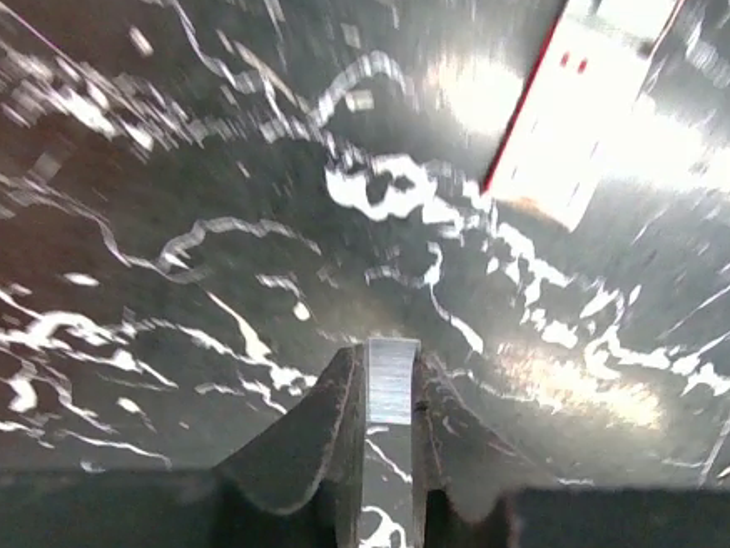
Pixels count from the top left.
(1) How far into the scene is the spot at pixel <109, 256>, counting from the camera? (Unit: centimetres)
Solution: 28.2 centimetres.
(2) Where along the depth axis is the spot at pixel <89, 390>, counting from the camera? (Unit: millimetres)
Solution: The camera is 295 millimetres from the spot at pixel <89, 390>.
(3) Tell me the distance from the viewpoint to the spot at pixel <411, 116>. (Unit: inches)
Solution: The spot at pixel <411, 116> sits about 10.3 inches away.
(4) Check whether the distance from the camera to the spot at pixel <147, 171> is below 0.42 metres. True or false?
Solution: true
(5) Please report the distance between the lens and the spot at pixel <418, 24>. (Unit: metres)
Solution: The camera is 0.255 metres from the spot at pixel <418, 24>.
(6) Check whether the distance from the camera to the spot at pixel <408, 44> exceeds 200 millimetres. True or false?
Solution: true
